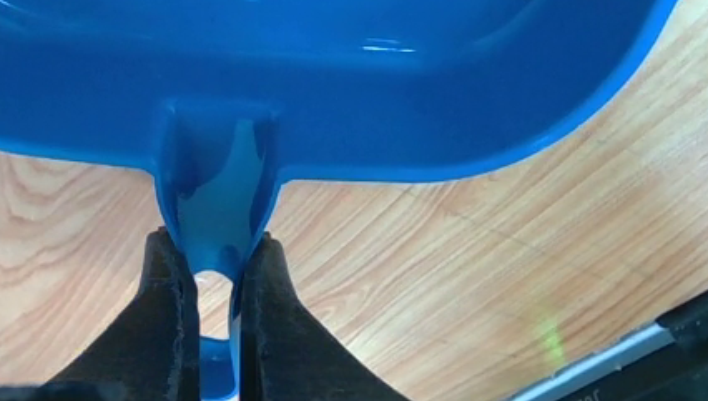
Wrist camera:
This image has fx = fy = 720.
### Report the depth difference of the spot at (639,356) with respect to the spot at (424,108). Answer in centimetres. Use a full sentence.
Compared with the spot at (424,108), the spot at (639,356) is farther from the lens by 11.2 cm.

### Would the spot at (600,331) be farther from the viewpoint than the spot at (112,17)? Write 1 for yes and 0 for no.
1

### How much distance separates the camera from the spot at (506,19)? Answer in centimetres. Use a full sentence.
The spot at (506,19) is at a depth of 12.6 cm.

### How far back from the lens is the spot at (250,330)? Answer in centimetres. Use a full sentence.
Seen from the camera, the spot at (250,330) lies at a depth of 9.5 cm.

### Can you tell how far the spot at (240,290) is from the camera? Answer in centimetres. Use a full sentence.
The distance from the camera to the spot at (240,290) comes out to 11.2 cm.

### Please compute the straight-line distance between the spot at (600,331) and the spot at (639,356). Answer in centimetres. Use a full sentence.
The spot at (600,331) and the spot at (639,356) sit about 2.3 cm from each other.

